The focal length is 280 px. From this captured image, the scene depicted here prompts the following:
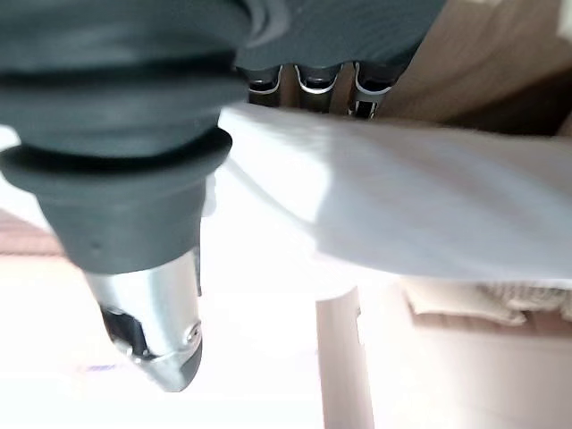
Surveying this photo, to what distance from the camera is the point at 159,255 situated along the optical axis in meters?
0.10

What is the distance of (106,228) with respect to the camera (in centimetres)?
8.6

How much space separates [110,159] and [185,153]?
0.69 inches

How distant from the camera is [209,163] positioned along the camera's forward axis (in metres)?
0.08

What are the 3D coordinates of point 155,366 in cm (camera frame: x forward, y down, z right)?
(13.0, 6.1, -5.1)

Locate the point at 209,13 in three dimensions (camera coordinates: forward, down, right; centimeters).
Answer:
(6.5, -4.6, -1.4)

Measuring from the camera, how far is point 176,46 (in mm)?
62

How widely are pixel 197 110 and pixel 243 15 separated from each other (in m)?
0.03

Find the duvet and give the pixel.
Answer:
(402,197)

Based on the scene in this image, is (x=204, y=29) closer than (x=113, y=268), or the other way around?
(x=204, y=29)

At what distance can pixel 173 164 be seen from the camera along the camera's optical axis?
77mm

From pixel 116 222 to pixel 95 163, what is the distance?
1.9 cm

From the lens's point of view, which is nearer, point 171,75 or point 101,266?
point 171,75

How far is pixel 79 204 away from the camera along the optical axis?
0.258 ft

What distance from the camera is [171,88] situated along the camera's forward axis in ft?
0.21

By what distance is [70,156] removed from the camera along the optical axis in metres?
0.07
